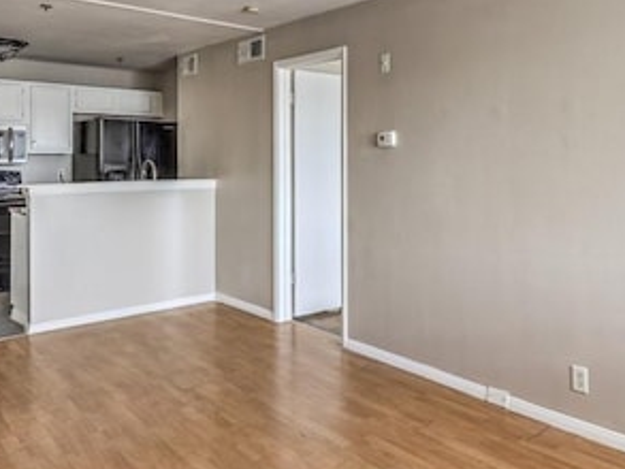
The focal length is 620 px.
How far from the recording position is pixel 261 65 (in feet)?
16.9

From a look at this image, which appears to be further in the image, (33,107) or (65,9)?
(33,107)

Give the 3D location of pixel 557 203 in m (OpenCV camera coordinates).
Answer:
(1.25, -0.16, 3.05)

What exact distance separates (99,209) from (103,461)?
270 cm

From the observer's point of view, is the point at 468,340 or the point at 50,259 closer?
the point at 468,340

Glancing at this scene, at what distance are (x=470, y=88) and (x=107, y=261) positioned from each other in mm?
3378

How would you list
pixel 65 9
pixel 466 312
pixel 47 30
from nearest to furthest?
pixel 466 312 → pixel 65 9 → pixel 47 30

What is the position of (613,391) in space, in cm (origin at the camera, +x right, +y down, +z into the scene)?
(144, 74, 292)

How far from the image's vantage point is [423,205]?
12.5ft

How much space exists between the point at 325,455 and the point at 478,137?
6.07ft

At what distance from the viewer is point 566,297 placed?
10.1ft

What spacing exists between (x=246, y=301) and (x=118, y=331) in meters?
1.10

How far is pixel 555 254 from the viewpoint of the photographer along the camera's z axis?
309 cm

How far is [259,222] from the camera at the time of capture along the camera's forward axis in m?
5.34

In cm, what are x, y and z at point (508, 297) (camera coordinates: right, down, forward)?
(109, 34, 336)

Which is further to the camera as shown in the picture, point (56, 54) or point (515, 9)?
point (56, 54)

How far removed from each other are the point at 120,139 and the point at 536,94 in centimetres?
480

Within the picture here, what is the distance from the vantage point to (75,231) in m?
5.13

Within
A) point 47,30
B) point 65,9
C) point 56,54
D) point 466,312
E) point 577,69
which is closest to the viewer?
point 577,69

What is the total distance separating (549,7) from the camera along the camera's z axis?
2.97m

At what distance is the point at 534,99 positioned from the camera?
309 centimetres

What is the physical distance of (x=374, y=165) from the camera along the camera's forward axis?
4.16 metres

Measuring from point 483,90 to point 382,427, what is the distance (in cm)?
189
